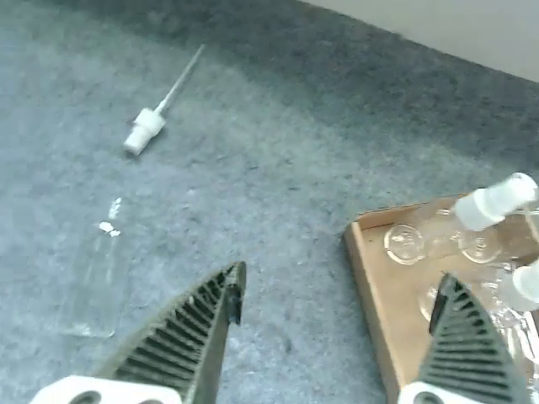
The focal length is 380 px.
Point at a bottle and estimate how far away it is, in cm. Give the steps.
Position in the image: (94, 296)
Endpoints: (83, 335), (118, 197)
Span in the image = √((118 − 83)² + (335 − 197)²) = 142 px
True span ≈ 11.7 cm
Depth = focal length × true span ÷ span in the image = 380 × 11.7 ÷ 142 = 31.3 cm
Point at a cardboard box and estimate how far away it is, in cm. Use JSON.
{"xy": [390, 286], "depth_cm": 33.3}
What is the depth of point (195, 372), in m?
0.079
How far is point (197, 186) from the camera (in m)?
0.350
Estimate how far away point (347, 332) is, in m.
0.320
